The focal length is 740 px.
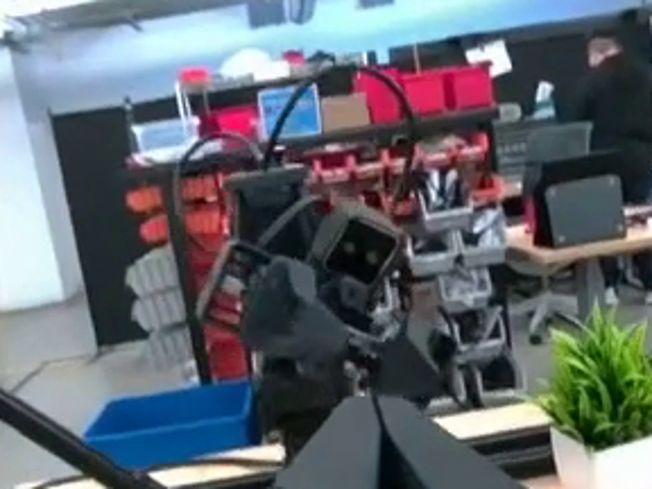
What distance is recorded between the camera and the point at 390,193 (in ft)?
7.727

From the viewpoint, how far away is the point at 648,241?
7.312 ft

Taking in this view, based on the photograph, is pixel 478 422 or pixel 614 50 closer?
pixel 478 422

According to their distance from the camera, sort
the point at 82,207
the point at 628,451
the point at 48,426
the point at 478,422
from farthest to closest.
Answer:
the point at 82,207 > the point at 478,422 > the point at 48,426 > the point at 628,451

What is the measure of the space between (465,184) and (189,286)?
3.485 ft

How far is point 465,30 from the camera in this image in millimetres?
5095

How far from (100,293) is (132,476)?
428.3cm

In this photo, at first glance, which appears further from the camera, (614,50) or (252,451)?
(614,50)

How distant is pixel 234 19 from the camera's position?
507.8 centimetres

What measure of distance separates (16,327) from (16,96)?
5.279 feet

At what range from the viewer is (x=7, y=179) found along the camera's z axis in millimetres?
5143

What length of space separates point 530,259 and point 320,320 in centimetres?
197.1

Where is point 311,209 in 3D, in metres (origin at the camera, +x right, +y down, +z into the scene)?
(-0.012, -0.025, 0.547)

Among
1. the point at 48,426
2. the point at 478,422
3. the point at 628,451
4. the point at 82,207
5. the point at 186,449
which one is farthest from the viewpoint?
the point at 82,207

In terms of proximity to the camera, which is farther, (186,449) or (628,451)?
(186,449)

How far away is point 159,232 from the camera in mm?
2851

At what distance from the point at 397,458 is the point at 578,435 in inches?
21.51

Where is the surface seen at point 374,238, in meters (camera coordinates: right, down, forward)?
(0.033, -0.003, 0.507)

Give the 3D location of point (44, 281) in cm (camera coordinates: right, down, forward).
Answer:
(-203.4, 27.1, 519.2)

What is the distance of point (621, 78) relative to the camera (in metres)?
4.678

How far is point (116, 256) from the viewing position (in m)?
4.734

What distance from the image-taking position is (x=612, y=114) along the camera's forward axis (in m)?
4.709

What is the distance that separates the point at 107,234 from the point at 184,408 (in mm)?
2531
